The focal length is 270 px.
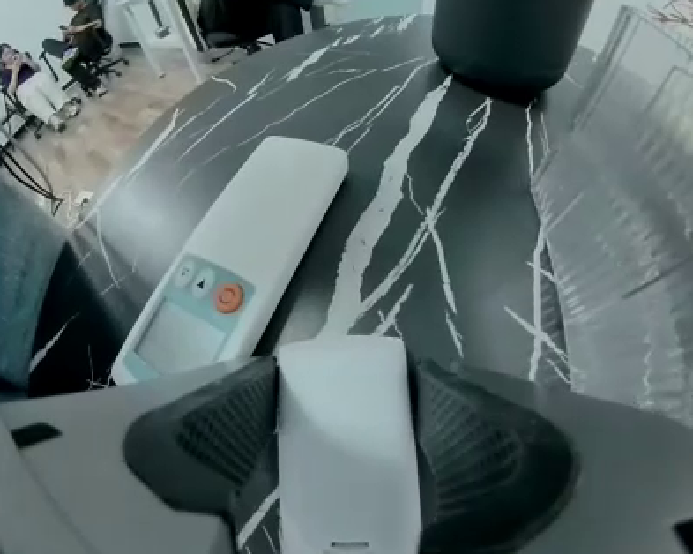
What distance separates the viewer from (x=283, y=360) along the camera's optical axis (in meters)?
0.100

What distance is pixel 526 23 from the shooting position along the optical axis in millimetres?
115

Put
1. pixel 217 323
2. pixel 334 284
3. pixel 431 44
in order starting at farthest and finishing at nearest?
pixel 431 44 > pixel 334 284 > pixel 217 323

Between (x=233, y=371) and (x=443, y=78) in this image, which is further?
(x=443, y=78)

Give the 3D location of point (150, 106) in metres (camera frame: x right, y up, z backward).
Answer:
(-1.569, 1.277, -1.546)

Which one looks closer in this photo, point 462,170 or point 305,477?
point 305,477

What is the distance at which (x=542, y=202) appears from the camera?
12.8 cm

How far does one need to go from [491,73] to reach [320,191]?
18.1cm

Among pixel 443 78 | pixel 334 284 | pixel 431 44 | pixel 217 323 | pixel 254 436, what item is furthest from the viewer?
pixel 431 44

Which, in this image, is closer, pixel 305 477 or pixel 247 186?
pixel 305 477

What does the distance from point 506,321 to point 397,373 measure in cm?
6.3

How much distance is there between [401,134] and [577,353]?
16.7cm

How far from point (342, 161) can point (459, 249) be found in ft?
0.265

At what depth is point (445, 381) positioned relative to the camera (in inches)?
3.07

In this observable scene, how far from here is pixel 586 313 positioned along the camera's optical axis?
94mm

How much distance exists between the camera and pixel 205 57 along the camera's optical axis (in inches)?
44.98

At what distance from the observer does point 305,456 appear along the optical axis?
0.092 m

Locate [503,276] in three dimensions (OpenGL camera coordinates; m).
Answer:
(0.079, -0.001, -0.123)

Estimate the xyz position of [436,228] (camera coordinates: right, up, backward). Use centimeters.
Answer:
(4.8, 2.5, -13.7)

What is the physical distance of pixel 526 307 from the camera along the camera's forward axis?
11.6cm

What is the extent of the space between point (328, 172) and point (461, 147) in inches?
3.76

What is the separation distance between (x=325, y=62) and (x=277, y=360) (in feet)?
0.911

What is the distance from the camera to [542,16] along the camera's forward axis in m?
0.105
